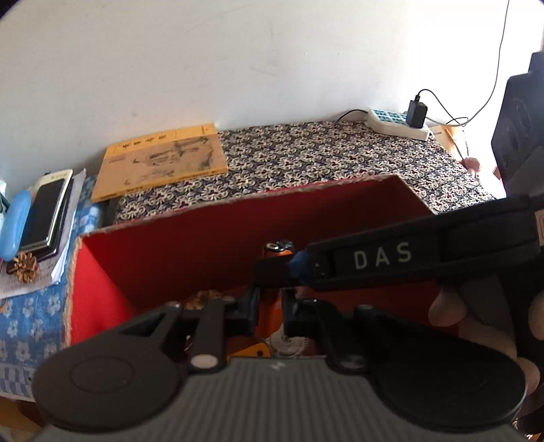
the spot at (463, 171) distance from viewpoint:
0.486 m
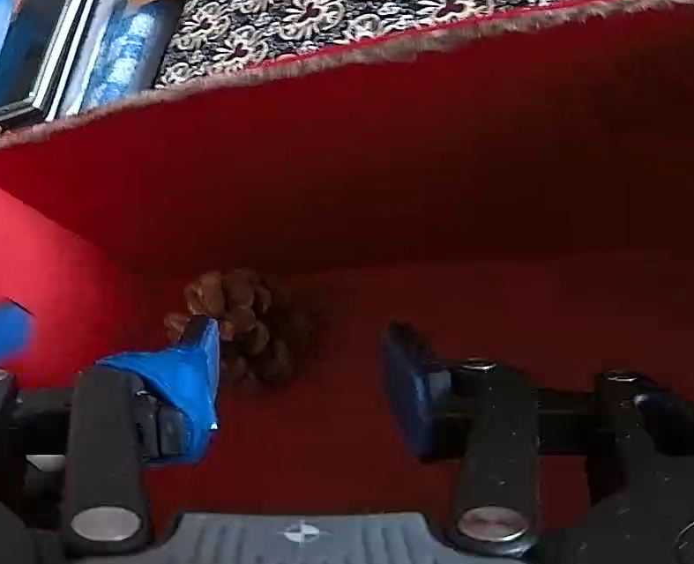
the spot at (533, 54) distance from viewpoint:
0.128 m
